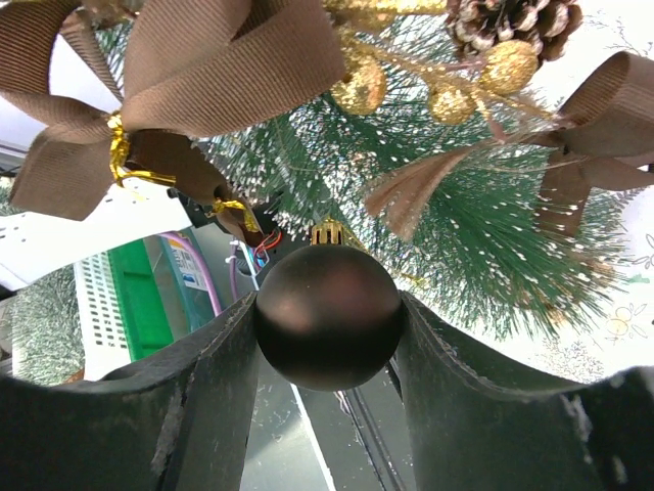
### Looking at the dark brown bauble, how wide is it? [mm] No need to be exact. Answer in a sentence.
It's about 47 millimetres across.

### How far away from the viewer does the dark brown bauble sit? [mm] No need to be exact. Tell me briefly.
Around 117 millimetres.

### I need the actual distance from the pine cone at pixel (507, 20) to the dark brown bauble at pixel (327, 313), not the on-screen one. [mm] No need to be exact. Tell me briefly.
Somewhere around 95 millimetres.

